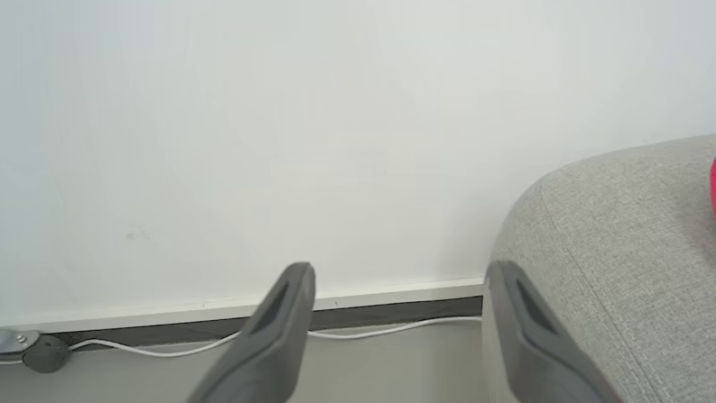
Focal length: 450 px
**Question:** From the camera, how far is the point at (700, 234) (centimetres)?
**Answer:** 21.1 cm

**Question:** Determine the distance from the point at (96, 247) to the point at (93, 230). In centimetres, please.
**Answer:** 2.6 cm

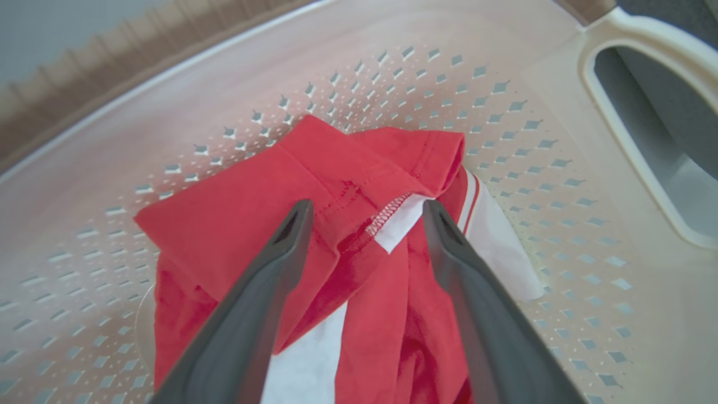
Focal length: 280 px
**Question:** From the camera, how far is the point at (86, 368) (centimetres)?
**Answer:** 12.2 cm

**Question:** Determine the distance from the point at (510, 144) to the point at (516, 128). In centimetres, please.
**Answer:** 1.0 cm

